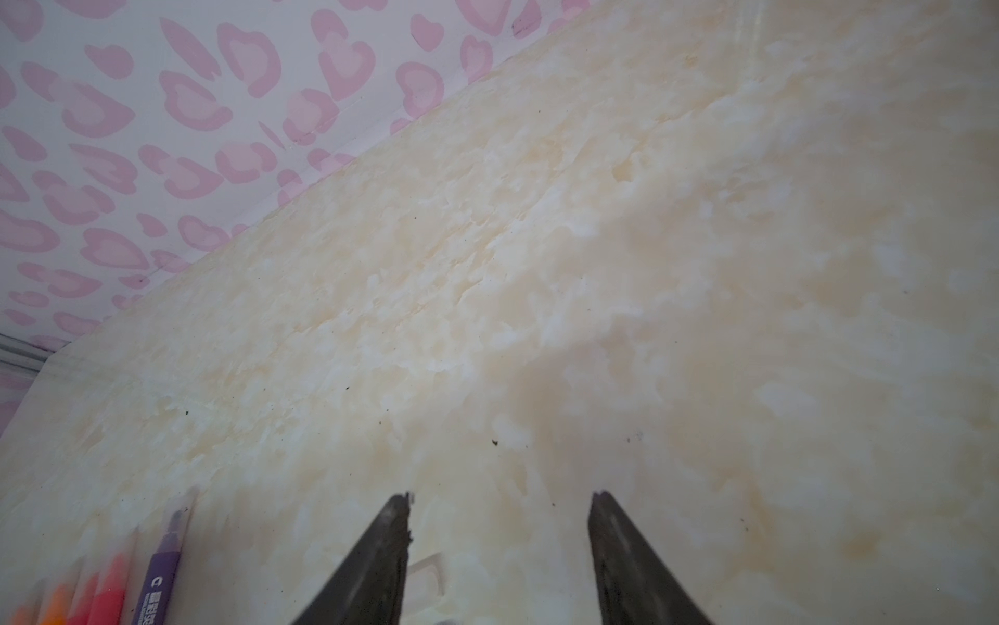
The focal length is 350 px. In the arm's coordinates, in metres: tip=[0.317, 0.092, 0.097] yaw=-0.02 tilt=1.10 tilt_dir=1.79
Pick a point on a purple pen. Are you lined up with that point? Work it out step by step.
Purple pen: pixel (157, 587)
Going straight down, the gripper lands at: (575, 531)
Gap right in the image ≈ -0.288 m
Gap up in the image ≈ -0.023 m
Image right, in the arm's axes = (cos(yaw), sin(yaw)) = (cos(-0.02), sin(-0.02)) = (1.000, -0.020)
Image up, in the arm's axes = (-sin(yaw), cos(yaw)) = (0.020, 1.000)
Move = gap right · image right + gap up · image up = -0.288 · (1.000, -0.020) + (-0.023) · (0.020, 1.000) = (-0.288, -0.017) m
New position = tip + move = (0.317, 0.092) + (-0.288, -0.017) = (0.029, 0.075) m
Distance to move = √((-0.288)² + (-0.017)²) = 0.289 m
Lined up (within 0.02 m)? 0.289 ≥ 0.02, so no
